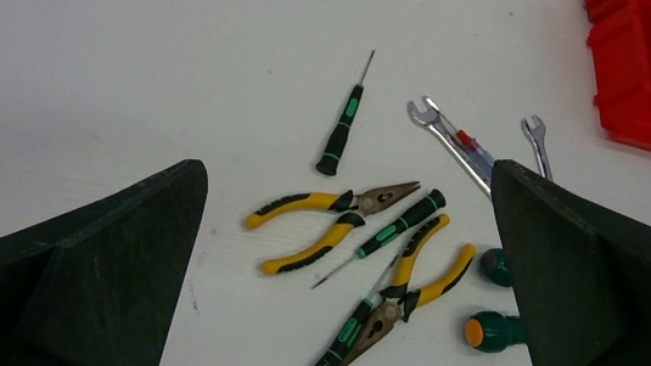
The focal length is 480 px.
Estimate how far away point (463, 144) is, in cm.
49.0
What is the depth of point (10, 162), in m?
0.344
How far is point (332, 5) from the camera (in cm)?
49.9
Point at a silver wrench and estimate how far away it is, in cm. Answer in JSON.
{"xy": [534, 134], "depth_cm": 53.2}
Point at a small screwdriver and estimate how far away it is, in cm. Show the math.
Position in the image: (433, 201)
Edges: (311, 287), (442, 195)
Span in pixels = √((442 − 311)² + (287 − 195)²) = 160 px
Actual span ≈ 14.5 cm
Distance from the camera = focal length × actual span ÷ span in pixels = 480 × 14.5 ÷ 160 = 43.5 cm
